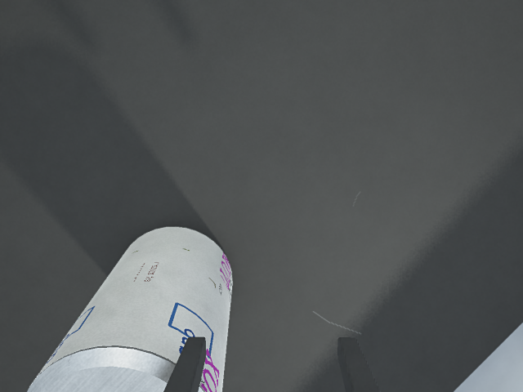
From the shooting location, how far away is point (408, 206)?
25.3 cm

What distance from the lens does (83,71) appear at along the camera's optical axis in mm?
230

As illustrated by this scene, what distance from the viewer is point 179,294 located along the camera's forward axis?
18.0 cm

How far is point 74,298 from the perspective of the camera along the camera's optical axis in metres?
0.265

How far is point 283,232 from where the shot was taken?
256 mm

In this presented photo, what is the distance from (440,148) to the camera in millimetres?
244

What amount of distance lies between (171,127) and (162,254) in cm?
7.0

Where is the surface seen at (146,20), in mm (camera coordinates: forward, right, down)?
(224, -58, -89)

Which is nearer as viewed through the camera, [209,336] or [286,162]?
[209,336]

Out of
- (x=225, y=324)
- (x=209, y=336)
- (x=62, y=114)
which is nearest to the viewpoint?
(x=209, y=336)

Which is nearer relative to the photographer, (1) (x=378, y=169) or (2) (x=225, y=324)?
(2) (x=225, y=324)

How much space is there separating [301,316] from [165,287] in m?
0.116

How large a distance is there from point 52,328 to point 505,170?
283mm

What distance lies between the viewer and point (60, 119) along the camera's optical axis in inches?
9.30

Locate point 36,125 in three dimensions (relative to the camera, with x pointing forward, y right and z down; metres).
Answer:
(0.237, -0.121, -0.038)

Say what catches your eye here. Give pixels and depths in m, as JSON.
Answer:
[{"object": "can", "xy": [148, 318], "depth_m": 0.157}]

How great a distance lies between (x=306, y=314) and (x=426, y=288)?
0.243ft

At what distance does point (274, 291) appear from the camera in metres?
0.266
